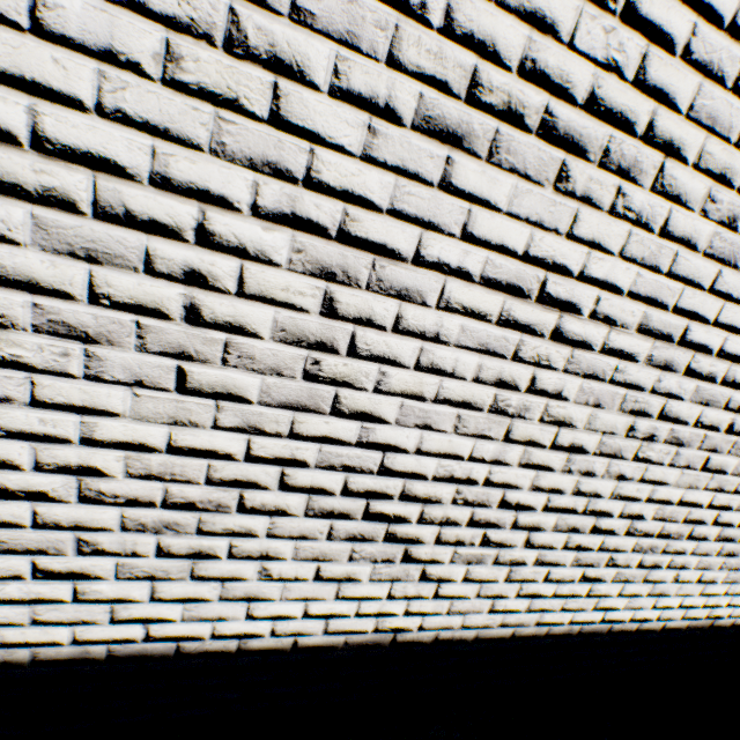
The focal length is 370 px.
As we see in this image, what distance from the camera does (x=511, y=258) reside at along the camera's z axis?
4.20 feet

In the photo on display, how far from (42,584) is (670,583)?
331 centimetres

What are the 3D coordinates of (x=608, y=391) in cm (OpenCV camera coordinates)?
(104, 9, 162)

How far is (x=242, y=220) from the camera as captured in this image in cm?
105

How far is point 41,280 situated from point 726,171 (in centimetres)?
226

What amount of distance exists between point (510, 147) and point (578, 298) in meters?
0.61

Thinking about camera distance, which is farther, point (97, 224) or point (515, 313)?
point (515, 313)

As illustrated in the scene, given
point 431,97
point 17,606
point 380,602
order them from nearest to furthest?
point 431,97 < point 17,606 < point 380,602

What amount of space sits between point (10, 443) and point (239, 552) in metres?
0.84

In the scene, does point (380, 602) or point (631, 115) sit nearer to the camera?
point (631, 115)

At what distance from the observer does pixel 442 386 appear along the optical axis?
141 centimetres

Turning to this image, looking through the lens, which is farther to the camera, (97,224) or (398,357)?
(398,357)

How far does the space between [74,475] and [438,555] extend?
1506 mm

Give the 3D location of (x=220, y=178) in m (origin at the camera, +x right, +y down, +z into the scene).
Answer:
(-0.40, -0.52, 1.00)

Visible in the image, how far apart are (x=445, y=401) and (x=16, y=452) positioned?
142cm

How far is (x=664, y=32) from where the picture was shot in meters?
1.12

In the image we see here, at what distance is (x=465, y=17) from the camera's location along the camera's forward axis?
3.25 feet

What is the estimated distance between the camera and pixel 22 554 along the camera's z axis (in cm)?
127

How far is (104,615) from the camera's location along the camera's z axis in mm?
1447

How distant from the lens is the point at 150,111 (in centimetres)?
91

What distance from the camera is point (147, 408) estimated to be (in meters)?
1.18

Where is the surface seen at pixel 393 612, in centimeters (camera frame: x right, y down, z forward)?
(12, 121, 184)

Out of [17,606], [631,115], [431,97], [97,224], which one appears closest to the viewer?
[97,224]
